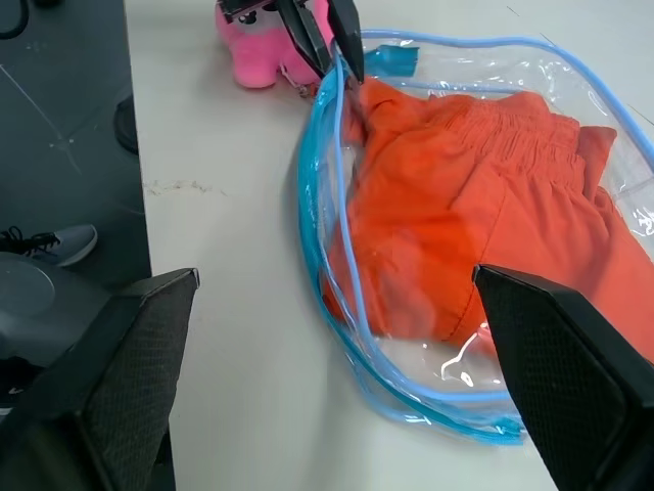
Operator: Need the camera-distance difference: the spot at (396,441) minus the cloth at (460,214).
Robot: -4.0cm
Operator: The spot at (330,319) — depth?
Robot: 20.2cm
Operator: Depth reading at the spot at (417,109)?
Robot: 27.1cm
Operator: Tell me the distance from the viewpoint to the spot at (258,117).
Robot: 30.2cm
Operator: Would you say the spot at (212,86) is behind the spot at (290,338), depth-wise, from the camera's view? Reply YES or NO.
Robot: YES
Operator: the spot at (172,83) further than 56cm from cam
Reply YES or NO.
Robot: NO
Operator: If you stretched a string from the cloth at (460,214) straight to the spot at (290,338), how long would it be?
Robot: 11.1cm
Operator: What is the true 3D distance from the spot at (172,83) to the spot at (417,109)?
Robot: 19.5cm
